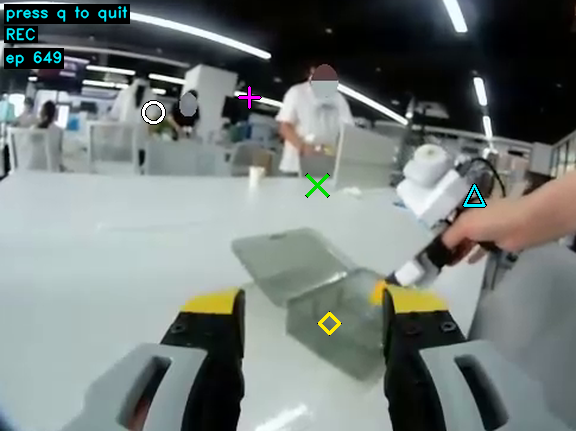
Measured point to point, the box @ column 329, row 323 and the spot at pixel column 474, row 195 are 0.23 m apart.
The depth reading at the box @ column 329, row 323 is 0.31 m.
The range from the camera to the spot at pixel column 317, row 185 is 1.43 m.
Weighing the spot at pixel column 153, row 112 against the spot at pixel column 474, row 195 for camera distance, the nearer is the spot at pixel column 474, row 195.
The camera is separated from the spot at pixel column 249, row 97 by 5.18 m.
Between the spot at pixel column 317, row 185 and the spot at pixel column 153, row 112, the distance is 1.84 m.
